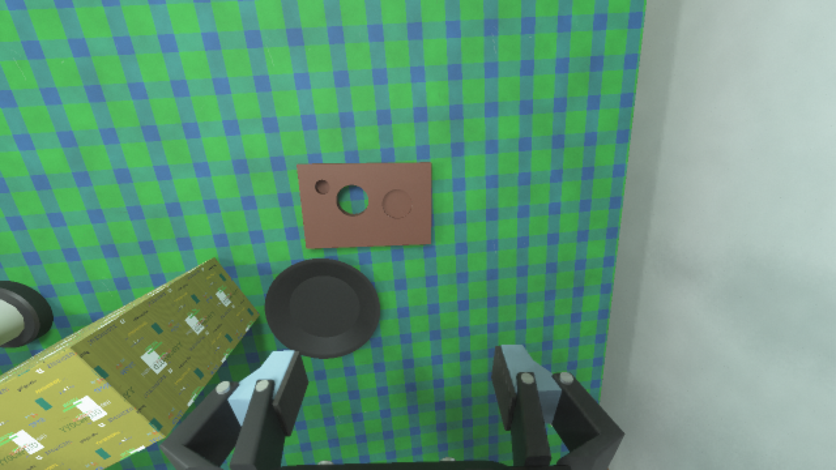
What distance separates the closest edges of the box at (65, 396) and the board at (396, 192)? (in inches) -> approx. 4.7 in
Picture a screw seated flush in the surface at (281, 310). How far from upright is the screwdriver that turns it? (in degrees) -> approx. 21 degrees
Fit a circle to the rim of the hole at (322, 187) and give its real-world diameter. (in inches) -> approx. 0.7 in
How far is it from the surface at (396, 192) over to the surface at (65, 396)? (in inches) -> approx. 13.6 in
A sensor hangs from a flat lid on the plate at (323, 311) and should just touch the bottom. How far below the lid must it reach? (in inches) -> approx. 0.4 in
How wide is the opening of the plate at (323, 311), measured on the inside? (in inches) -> approx. 6.0 in
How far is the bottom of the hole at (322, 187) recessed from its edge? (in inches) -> approx. 0.4 in
